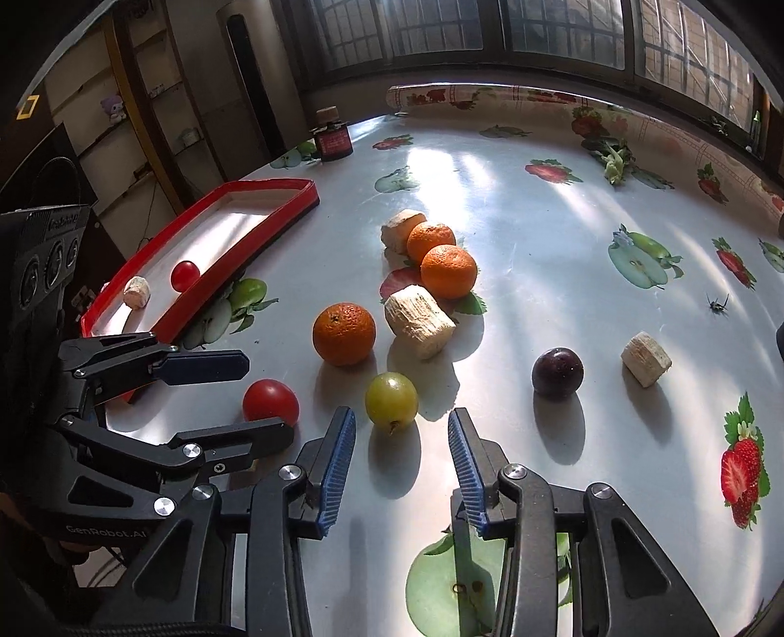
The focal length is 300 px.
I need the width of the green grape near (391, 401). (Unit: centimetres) roughly 2.5 centimetres
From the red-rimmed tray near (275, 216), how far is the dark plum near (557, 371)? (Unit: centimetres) roughly 27.5 centimetres
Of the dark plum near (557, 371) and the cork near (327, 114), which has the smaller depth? the dark plum
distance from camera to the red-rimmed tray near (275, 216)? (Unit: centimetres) roughly 26.3 centimetres
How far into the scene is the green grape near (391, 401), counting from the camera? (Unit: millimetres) roughly 135 millimetres
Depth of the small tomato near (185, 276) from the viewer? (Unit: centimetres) roughly 23.2 centimetres
